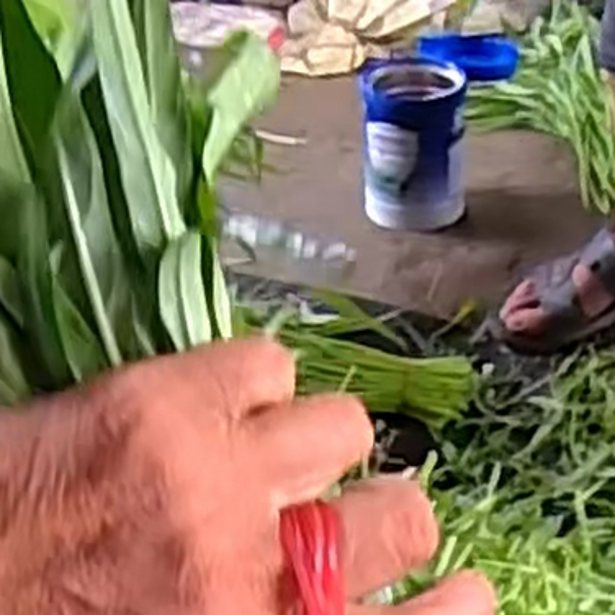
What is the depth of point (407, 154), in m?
1.424
